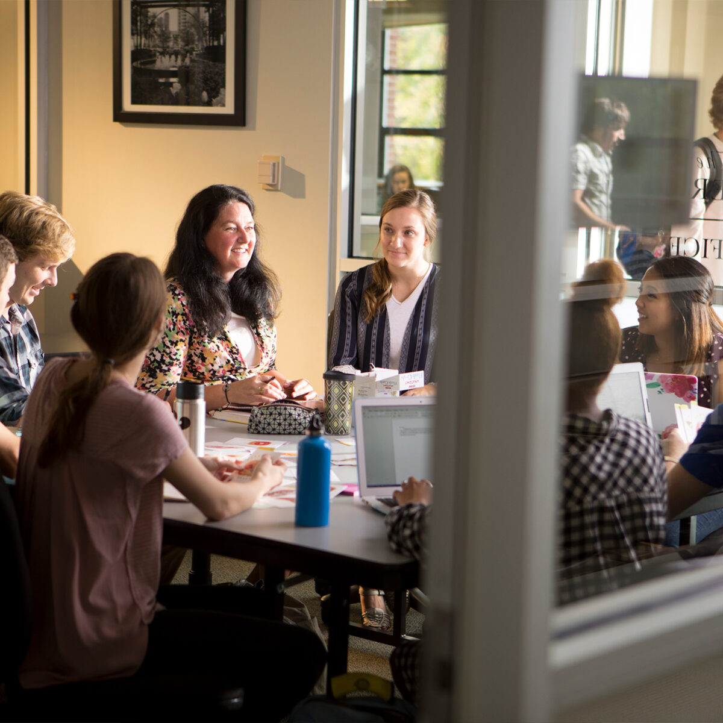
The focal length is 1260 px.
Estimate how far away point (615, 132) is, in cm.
212.5
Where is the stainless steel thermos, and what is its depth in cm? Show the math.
Location: (191, 414)
Edge pixels: (187, 382), (199, 456)
Apparent size = √((199 − 187)² + (456 − 382)²) = 75 px
True size ≈ 18.1 cm
Depth = focal length × true size / apparent size = 1260 × 18.1 / 75 = 304.1 cm
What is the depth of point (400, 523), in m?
2.519
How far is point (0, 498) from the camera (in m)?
2.383
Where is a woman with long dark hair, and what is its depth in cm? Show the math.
Location: (122, 517)
Edge pixels: (79, 286), (245, 716)
Apparent size = √((245 − 79)² + (716 − 286)²) = 461 px
True size ≈ 91.9 cm
Depth = focal length × true size / apparent size = 1260 × 91.9 / 461 = 251.2 cm
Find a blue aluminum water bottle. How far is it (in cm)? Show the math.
Location: (313, 476)
Edge pixels: (311, 525), (316, 414)
Apparent size = √((316 − 311)² + (525 − 414)²) = 111 px
True size ≈ 23.2 cm
Depth = focal length × true size / apparent size = 1260 × 23.2 / 111 = 263.4 cm
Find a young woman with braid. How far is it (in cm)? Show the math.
Location: (390, 315)
Edge pixels: (365, 622), (401, 192)
Apparent size = √((401 − 365)² + (622 − 192)²) = 432 px
True size ≈ 142.1 cm
Depth = focal length × true size / apparent size = 1260 × 142.1 / 432 = 414.5 cm
